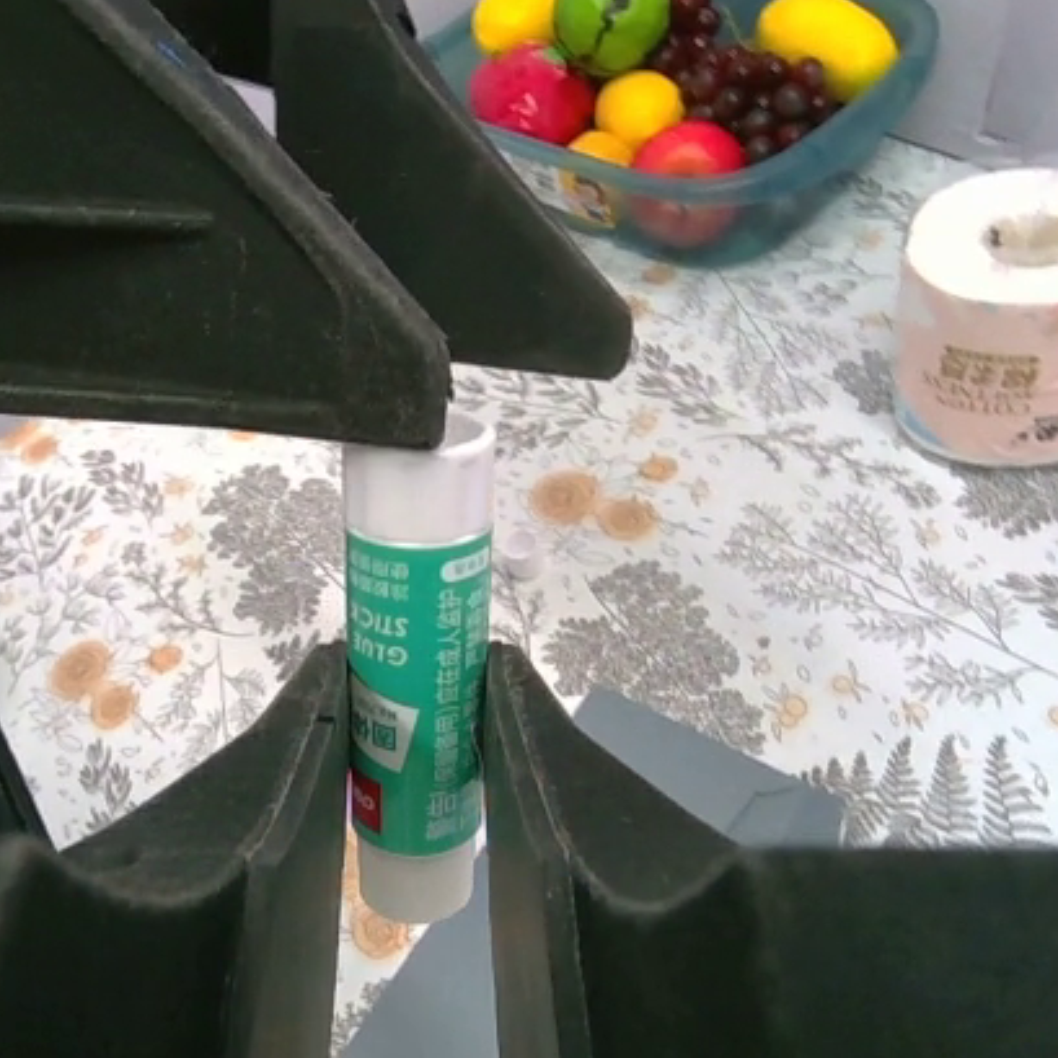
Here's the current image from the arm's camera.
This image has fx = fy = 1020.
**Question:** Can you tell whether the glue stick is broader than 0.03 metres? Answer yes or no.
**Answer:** No

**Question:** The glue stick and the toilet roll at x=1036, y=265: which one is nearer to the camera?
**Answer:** The glue stick

